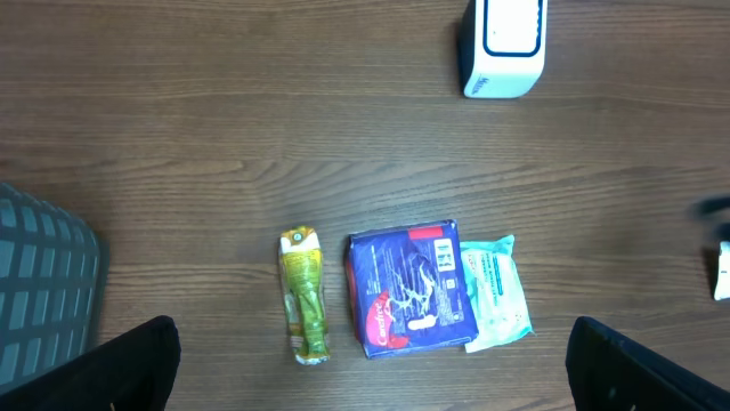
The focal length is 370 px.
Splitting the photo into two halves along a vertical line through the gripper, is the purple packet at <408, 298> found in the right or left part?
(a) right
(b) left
a
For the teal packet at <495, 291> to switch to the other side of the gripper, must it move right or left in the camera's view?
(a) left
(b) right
a
